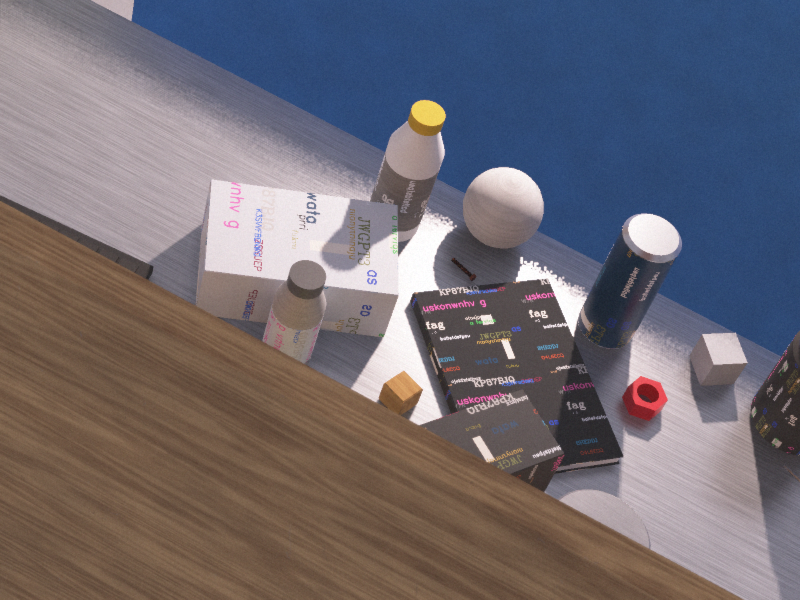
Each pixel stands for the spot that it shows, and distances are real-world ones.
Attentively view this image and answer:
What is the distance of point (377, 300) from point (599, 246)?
700 mm

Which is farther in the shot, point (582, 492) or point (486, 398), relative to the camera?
point (486, 398)

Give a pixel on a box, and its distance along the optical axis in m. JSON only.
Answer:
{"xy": [288, 234], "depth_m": 1.426}

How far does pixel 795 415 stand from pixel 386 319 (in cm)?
36.0

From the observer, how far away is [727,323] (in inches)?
80.87

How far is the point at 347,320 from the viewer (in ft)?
4.720

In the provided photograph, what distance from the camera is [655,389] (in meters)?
1.471

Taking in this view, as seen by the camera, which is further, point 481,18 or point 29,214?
point 481,18

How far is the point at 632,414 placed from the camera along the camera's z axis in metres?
1.466

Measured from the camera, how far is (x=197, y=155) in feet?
5.054

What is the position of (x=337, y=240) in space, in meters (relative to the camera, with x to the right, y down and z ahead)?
(-0.054, -0.051, 1.434)

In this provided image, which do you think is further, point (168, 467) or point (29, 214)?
point (29, 214)

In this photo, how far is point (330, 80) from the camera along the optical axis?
207.2 centimetres

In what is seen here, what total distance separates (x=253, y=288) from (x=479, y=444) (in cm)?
29.1

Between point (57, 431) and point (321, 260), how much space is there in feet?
1.995

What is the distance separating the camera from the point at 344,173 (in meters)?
1.567

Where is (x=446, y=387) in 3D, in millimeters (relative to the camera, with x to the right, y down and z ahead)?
(40, 75, 1429)

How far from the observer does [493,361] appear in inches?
57.26

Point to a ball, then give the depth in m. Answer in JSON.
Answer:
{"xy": [503, 207], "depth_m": 1.497}
